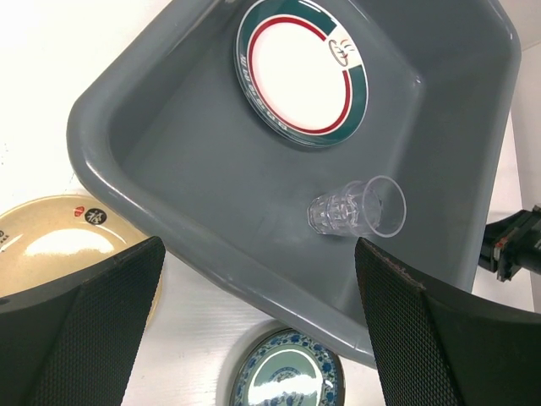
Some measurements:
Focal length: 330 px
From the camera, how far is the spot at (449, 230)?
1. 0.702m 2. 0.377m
2. 0.377m
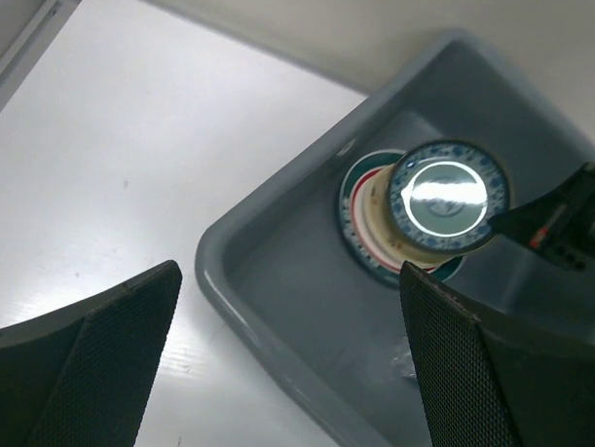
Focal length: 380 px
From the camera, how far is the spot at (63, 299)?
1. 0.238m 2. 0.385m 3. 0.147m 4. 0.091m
2. 0.385m
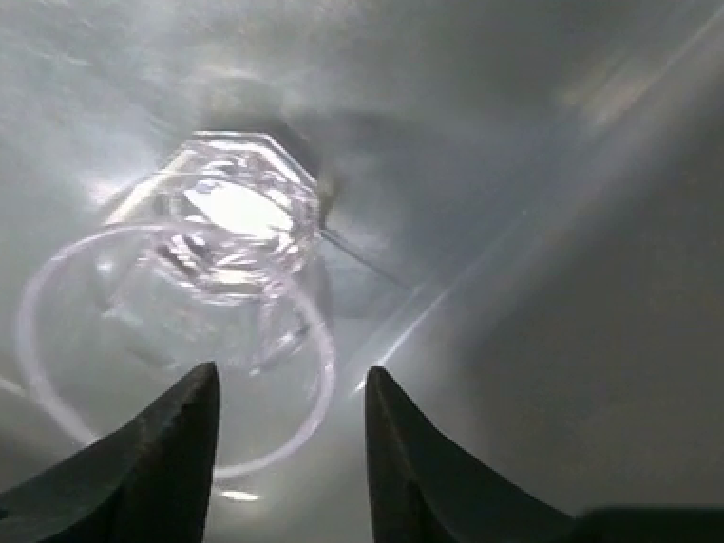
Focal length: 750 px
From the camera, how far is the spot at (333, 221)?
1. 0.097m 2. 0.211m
2. 0.211m
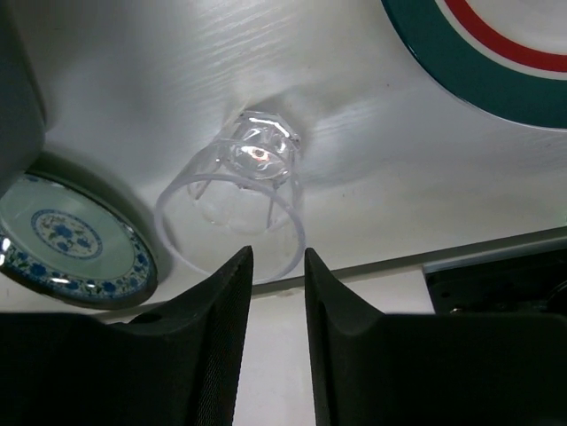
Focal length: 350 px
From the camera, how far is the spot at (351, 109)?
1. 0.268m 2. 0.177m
2. 0.177m
